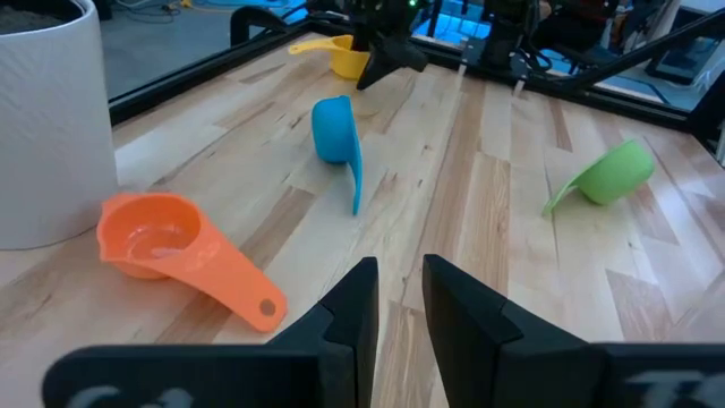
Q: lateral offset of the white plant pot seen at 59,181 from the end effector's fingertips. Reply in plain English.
20.8 cm to the left to line up with the white plant pot seen at 59,181.
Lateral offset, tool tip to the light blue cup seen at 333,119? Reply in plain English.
That's 4.2 cm to the left.
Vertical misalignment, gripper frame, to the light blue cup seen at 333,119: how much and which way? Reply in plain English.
Should be 1.6 cm up.
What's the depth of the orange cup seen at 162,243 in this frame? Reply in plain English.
Somewhere near 25.7 cm.
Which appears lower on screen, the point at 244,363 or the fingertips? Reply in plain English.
In the photo, the point at 244,363 appears lower than the fingertips.
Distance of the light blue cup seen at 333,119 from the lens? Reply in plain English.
Approximately 34.5 cm.
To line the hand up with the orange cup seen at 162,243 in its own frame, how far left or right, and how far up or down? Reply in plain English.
Aligning the claw with the orange cup seen at 162,243 in the end effector's frame takes 15.4 cm to the left and 5.6 cm down.
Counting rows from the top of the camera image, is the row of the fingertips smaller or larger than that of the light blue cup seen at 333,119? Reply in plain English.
The row number is larger for the fingertips.
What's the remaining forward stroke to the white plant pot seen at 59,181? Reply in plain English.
About 12.8 cm.
